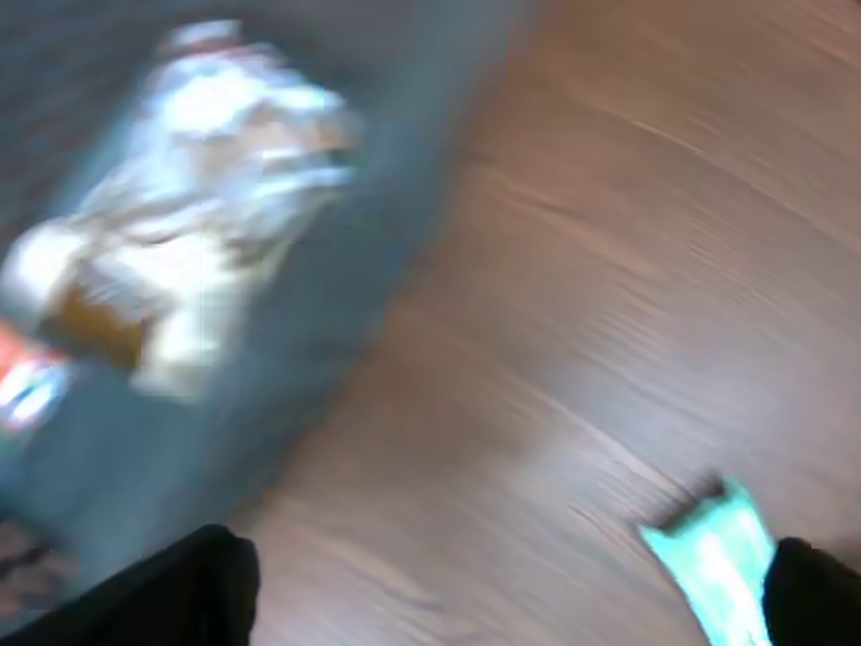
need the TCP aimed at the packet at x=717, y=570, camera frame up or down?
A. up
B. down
B
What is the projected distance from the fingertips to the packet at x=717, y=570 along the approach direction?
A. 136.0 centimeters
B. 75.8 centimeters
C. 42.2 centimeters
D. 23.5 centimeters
D
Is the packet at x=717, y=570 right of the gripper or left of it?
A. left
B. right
B
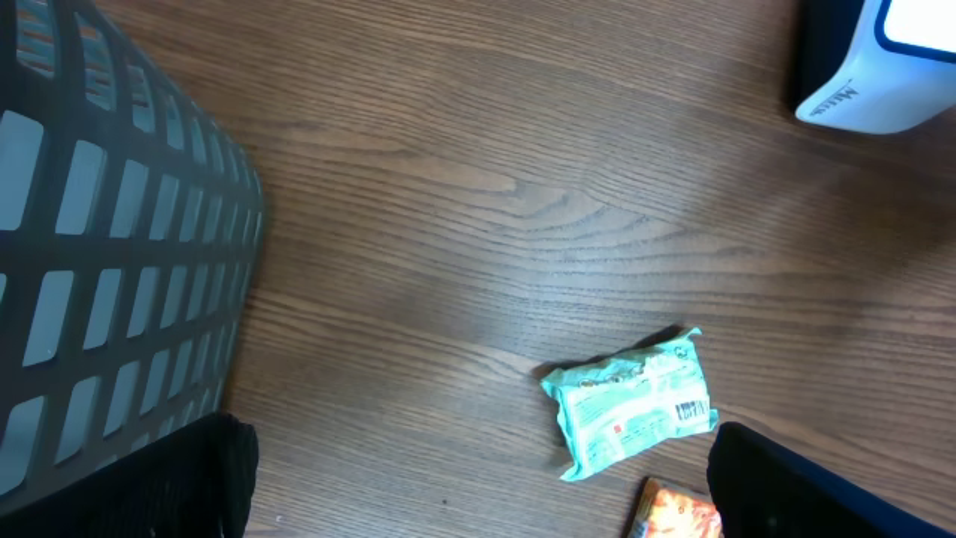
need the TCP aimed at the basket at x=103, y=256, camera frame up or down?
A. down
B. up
B
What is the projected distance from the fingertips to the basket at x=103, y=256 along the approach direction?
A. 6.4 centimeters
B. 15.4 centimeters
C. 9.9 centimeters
A
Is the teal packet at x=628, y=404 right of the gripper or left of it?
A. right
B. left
A
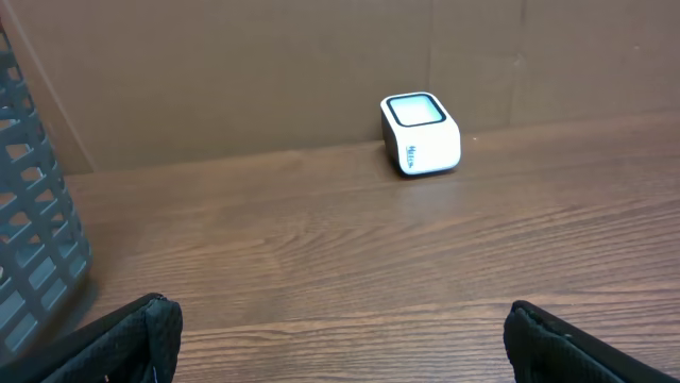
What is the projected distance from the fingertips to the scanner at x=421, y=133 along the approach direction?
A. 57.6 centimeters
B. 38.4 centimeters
B
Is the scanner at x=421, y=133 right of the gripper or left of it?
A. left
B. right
B
